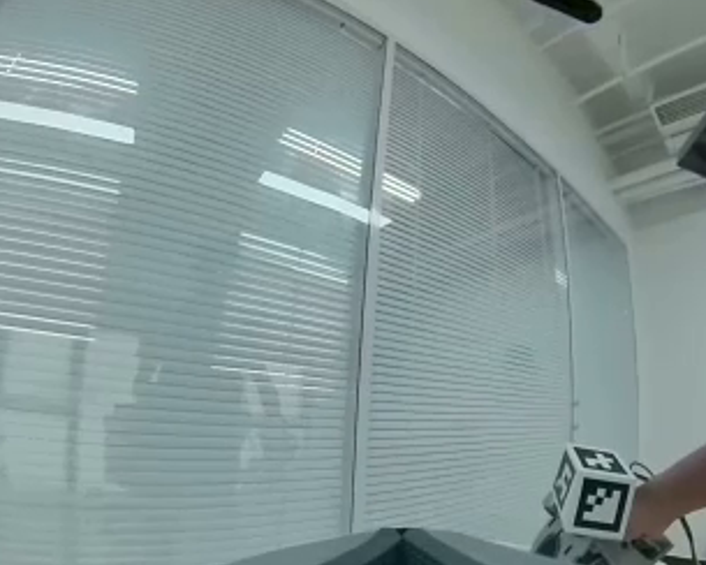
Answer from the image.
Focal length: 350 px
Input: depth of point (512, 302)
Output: Maybe 4.0 ft.
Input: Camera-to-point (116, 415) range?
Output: It's roughly 1.8 ft from the lens.
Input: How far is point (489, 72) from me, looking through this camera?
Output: Approximately 5.2 ft.
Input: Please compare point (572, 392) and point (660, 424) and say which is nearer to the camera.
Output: Point (572, 392), by the look of it.
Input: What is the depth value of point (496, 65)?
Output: 5.5 ft, roughly.
